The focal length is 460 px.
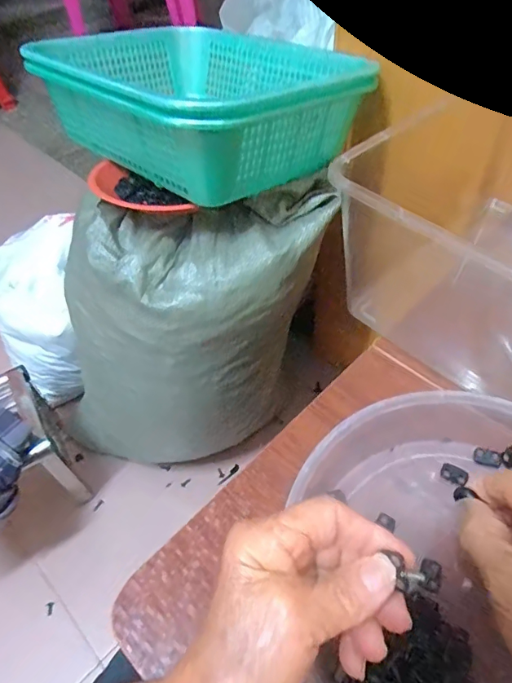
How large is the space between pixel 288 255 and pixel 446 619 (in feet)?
1.238

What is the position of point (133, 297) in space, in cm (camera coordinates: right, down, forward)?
(-14.2, -5.1, 53.5)

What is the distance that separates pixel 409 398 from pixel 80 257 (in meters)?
0.431

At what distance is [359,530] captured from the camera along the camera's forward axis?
217 mm

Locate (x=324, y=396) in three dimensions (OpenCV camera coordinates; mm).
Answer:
(56, 45, 379)

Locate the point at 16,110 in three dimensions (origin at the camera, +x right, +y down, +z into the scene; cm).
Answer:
(-85.7, -82.8, 165.4)

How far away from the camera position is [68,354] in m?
0.843

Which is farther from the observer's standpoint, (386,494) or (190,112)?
(190,112)

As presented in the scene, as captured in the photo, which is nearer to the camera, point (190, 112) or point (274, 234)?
point (190, 112)

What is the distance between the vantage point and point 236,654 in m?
0.180

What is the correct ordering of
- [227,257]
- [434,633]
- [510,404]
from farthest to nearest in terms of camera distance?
[227,257] > [510,404] > [434,633]

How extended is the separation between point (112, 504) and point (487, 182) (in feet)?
2.605

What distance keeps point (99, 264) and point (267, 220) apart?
0.204 metres

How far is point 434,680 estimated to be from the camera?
0.256 metres

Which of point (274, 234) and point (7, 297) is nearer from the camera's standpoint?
point (274, 234)

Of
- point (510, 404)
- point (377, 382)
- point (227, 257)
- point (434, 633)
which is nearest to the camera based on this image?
point (434, 633)

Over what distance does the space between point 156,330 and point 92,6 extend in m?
2.409

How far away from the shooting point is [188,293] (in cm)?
52.3

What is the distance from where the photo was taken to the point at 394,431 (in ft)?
1.157

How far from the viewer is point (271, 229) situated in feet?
1.800

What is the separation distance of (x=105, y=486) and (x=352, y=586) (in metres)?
0.756

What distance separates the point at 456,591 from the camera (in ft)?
0.930

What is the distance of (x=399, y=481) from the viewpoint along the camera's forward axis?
0.330 metres
